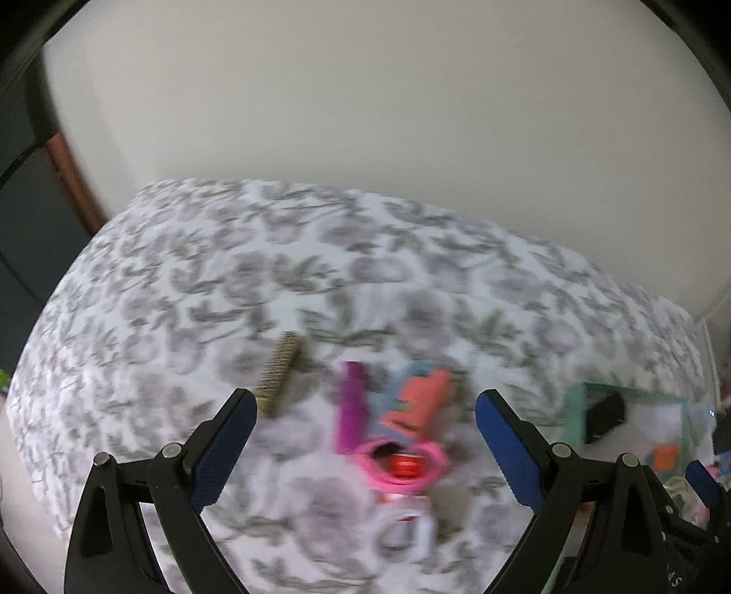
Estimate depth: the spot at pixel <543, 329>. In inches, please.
10.0
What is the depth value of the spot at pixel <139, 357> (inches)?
9.7
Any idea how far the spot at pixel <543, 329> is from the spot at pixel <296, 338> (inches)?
9.9
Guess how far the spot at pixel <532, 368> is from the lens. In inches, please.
9.2
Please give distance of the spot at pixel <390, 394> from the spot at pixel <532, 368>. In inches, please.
5.8
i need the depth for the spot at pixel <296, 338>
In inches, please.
9.5
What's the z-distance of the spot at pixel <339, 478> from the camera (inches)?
7.5
